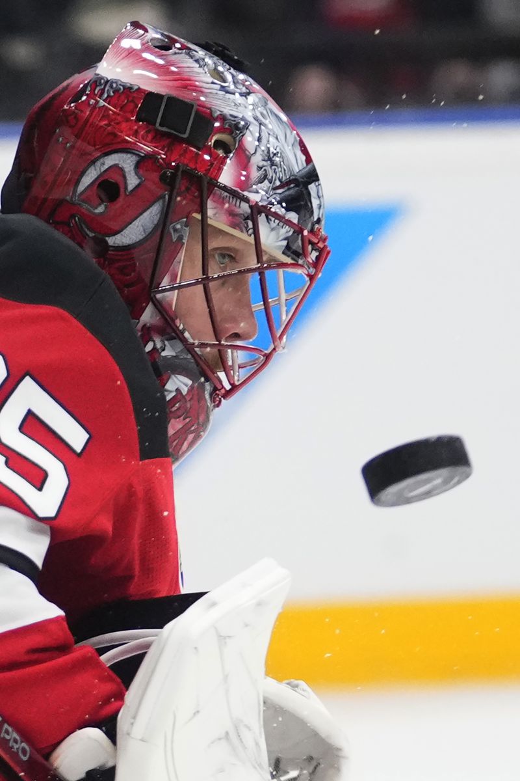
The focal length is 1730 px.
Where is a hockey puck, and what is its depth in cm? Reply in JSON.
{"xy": [416, 471], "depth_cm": 130.1}
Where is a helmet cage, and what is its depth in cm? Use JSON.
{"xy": [266, 302], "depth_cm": 127.4}
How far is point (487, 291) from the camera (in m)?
1.706
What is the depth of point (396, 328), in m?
1.681
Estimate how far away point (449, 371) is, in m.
1.677
